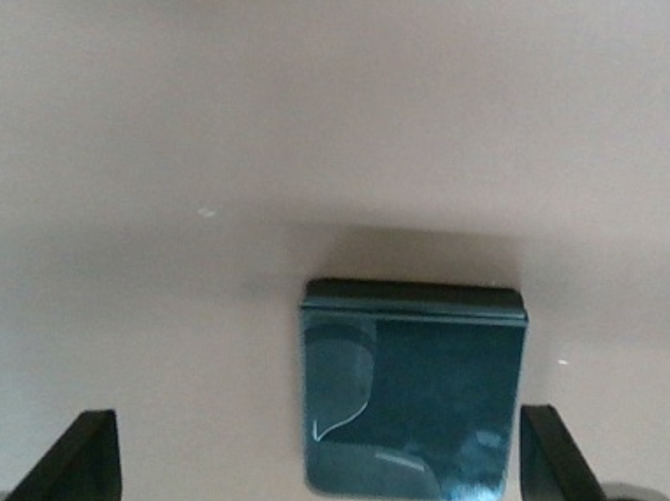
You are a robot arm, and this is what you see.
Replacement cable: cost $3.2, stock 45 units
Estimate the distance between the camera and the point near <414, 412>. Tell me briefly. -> 22.6 centimetres.
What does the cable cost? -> The replacement cable costs $3.2.
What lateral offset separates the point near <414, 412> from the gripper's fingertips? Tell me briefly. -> For the point near <414, 412>: 2.8 centimetres to the right.
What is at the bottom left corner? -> A dark gripper finger
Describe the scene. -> A dark, glossy, squarish object with a ridge along its top edge lies on a plain pale surface. Light reflects off its shiny face, and two dark gripper fingers are visible at the bottom of the picture.
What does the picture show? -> It shows a shiny, dark, squarish object on a plain light surface, with a gripper's fingers on either side.
